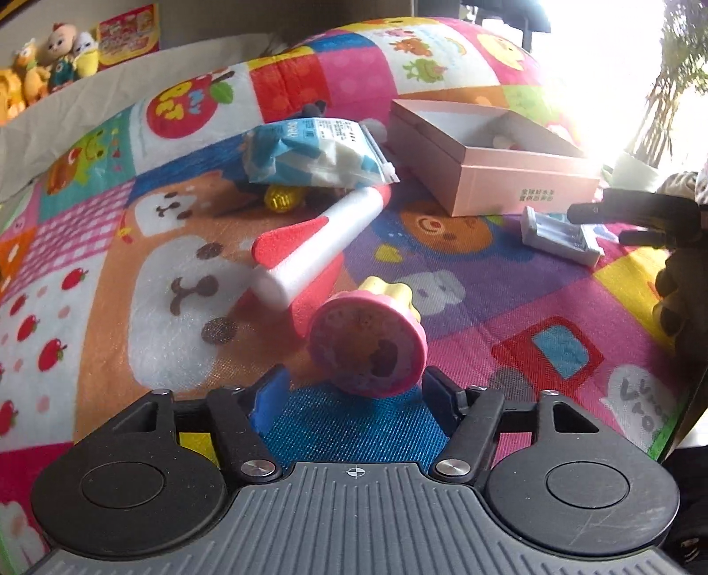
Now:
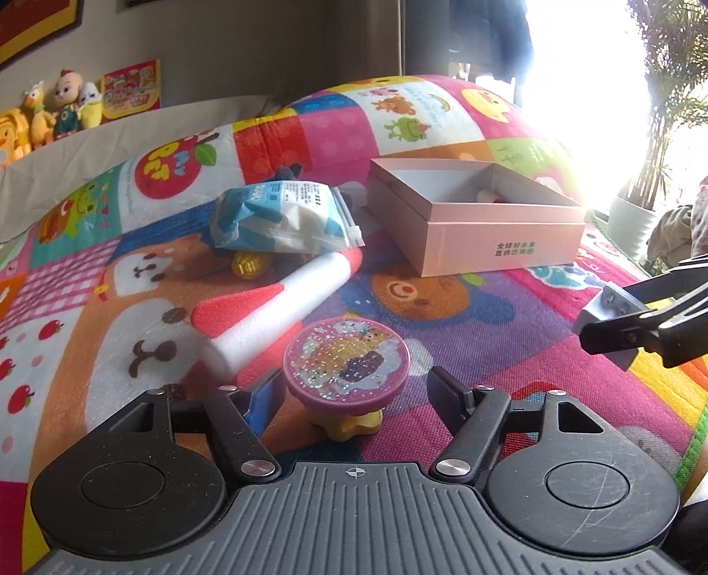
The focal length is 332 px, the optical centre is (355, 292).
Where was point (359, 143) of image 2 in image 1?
[378, 83]
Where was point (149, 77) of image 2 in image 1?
[147, 21]
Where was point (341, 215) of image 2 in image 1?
[373, 152]
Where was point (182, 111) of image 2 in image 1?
[184, 51]
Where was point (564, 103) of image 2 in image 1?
[574, 53]
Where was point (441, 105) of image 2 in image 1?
[457, 49]
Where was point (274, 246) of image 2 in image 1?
[310, 180]
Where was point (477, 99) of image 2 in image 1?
[493, 45]
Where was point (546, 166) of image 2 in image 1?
[558, 115]
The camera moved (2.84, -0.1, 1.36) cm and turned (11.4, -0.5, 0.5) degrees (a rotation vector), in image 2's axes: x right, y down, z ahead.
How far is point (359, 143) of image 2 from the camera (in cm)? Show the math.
Same point in image 1: (378, 83)
Lens distortion: too large to triangulate
Depth ~ 44.5 cm
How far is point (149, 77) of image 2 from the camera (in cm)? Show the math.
Same point in image 1: (147, 21)
Lens distortion: too large to triangulate
Depth ~ 83.6 cm
